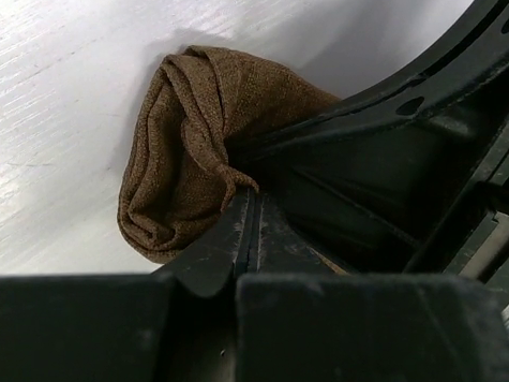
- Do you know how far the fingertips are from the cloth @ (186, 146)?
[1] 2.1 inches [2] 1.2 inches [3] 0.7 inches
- 2
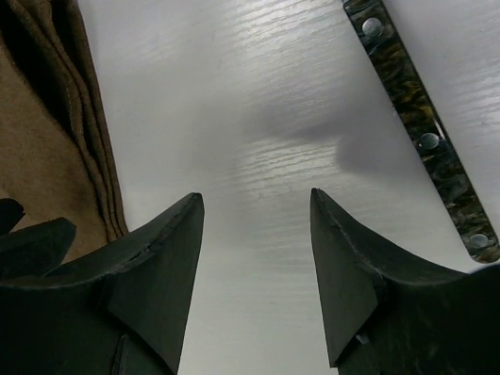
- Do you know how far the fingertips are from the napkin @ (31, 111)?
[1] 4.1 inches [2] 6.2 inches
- 2
